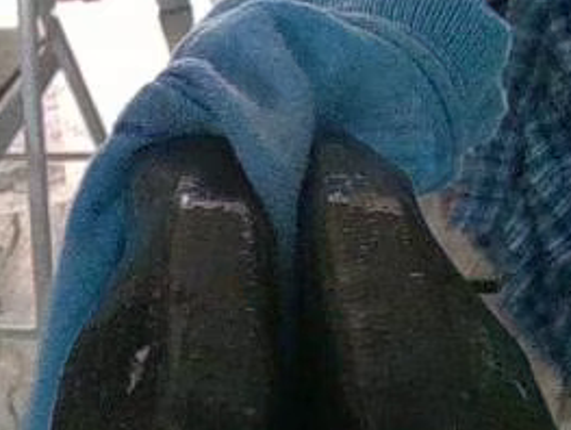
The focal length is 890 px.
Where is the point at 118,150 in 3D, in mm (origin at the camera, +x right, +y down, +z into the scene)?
(-18, -7, 96)

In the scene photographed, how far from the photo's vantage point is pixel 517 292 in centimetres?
51.6

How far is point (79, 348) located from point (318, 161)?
1.15 inches

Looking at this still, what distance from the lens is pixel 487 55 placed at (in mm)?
105

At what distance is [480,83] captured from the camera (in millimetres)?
106

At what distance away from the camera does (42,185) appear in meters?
0.911

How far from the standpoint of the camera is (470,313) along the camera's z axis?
0.222 feet

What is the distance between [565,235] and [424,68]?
40.8cm

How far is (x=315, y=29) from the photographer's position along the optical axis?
0.097 m

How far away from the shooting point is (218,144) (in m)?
0.086

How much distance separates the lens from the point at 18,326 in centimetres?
115.2

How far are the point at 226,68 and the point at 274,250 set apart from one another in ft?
0.086

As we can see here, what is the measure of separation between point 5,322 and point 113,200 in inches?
44.85

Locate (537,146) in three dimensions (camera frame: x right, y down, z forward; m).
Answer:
(0.130, -0.037, 0.470)

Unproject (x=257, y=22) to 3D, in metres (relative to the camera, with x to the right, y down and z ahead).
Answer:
(-0.003, -0.021, 0.096)

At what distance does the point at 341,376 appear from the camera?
0.063 meters
